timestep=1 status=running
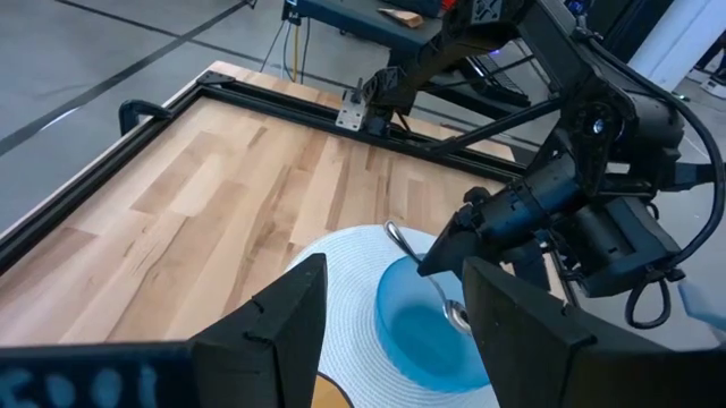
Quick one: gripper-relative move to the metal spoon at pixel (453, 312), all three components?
0.094 m right, 0.214 m down and 0.276 m forward, relative to the hand.
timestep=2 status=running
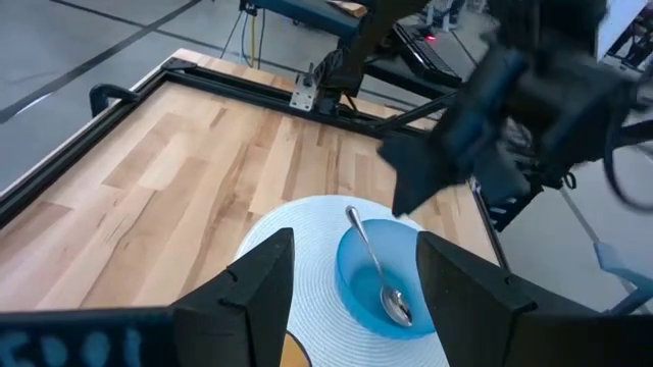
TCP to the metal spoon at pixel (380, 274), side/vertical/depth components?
0.065 m right, 0.241 m down and 0.328 m forward, relative to the hand.
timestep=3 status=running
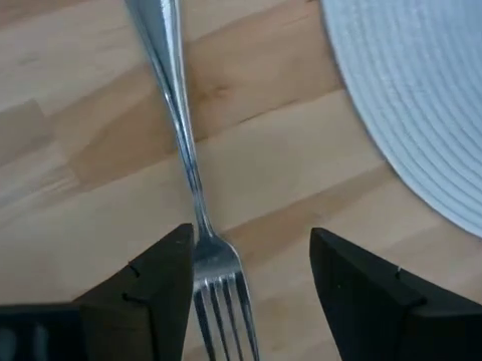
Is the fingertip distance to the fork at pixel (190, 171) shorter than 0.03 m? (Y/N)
N
